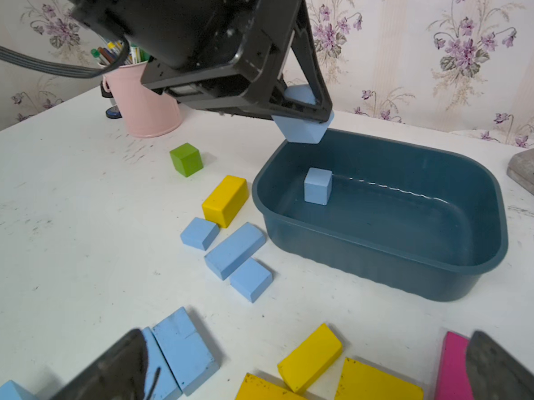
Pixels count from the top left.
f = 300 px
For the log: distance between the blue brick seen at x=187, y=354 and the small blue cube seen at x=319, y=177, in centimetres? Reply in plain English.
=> The segment joining the blue brick seen at x=187, y=354 and the small blue cube seen at x=319, y=177 has a length of 22.4 cm.
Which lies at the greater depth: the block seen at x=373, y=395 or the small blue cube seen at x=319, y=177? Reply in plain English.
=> From the camera's viewpoint, the farther of the block seen at x=373, y=395 and the small blue cube seen at x=319, y=177 is the small blue cube.
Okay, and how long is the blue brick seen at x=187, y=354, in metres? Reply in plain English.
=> Lengthwise, the blue brick seen at x=187, y=354 comes in at around 0.061 m.
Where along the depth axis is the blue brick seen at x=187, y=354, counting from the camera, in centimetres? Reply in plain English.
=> Looking through the camera, the blue brick seen at x=187, y=354 is about 24.3 cm away.
